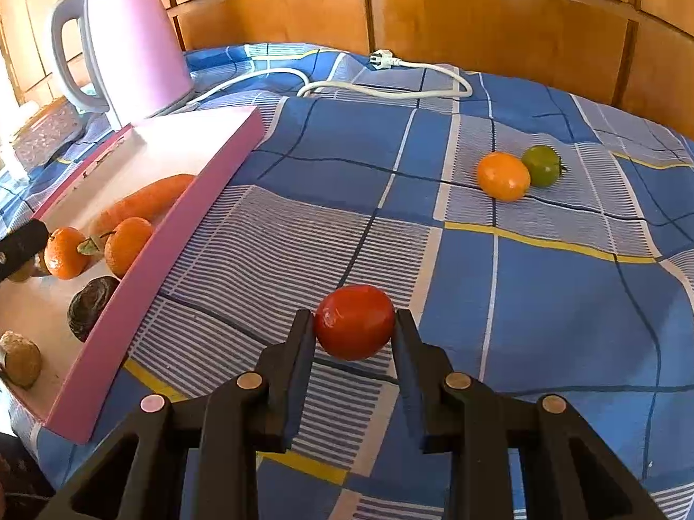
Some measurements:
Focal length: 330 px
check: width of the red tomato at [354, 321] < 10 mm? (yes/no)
No.
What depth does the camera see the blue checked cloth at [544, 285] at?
About 159 mm from the camera.
